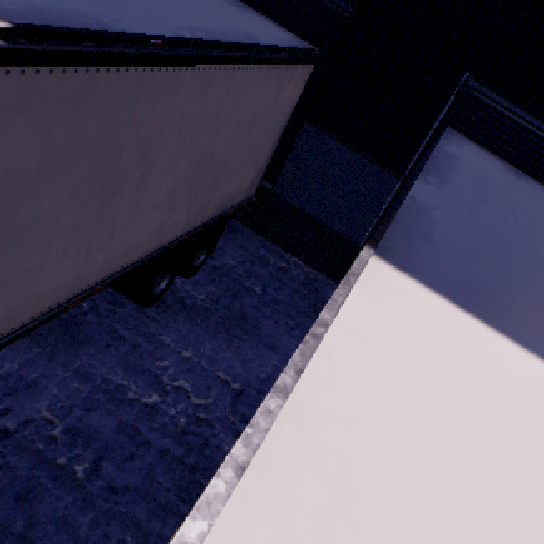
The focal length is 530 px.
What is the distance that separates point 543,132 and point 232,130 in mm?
5071

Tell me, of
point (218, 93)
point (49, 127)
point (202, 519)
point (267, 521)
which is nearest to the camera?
point (202, 519)

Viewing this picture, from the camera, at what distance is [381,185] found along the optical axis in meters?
9.67

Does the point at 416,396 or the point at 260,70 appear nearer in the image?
the point at 416,396

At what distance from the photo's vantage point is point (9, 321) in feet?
15.9

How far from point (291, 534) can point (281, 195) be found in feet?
31.3

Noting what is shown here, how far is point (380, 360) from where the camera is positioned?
2.02 metres

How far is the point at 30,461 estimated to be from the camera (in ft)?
18.3

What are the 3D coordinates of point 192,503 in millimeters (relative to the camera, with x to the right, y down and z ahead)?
(-882, 2629, 5889)

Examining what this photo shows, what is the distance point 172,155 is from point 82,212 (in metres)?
1.40

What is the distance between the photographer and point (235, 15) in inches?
301

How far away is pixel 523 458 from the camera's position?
6.22ft

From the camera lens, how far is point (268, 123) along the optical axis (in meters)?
8.47

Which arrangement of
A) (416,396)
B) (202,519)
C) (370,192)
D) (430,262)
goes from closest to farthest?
1. (202,519)
2. (416,396)
3. (430,262)
4. (370,192)

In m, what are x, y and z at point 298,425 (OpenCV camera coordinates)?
(0.08, 0.46, 1.54)

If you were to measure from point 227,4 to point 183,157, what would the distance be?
3226 millimetres

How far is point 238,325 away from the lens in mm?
8896

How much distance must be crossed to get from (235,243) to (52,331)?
4.66 meters

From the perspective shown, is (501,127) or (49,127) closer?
(49,127)

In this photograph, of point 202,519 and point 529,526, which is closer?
point 202,519

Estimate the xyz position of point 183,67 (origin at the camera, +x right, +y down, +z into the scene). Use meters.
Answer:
(-0.78, -1.86, 5.15)

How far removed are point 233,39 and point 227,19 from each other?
1.10 metres

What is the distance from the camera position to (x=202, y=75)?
18.3 ft
